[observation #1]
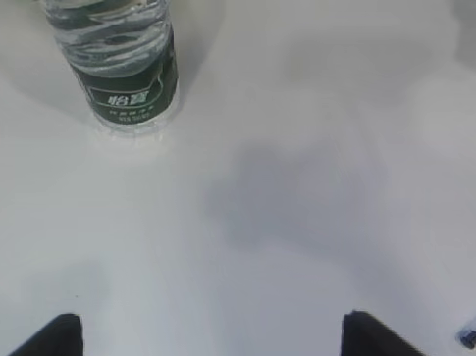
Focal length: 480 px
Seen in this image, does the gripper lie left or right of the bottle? right
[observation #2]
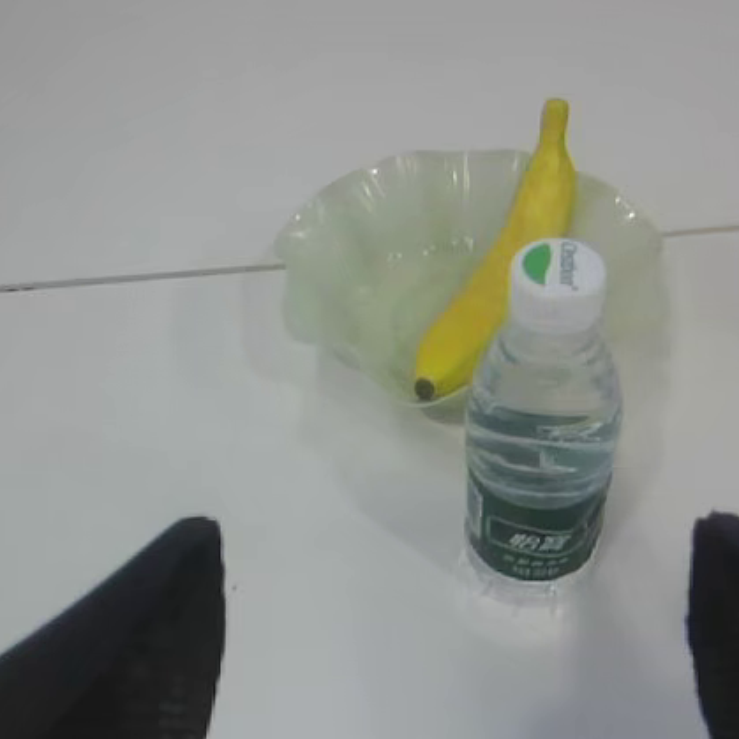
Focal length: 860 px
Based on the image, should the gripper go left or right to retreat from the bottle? left
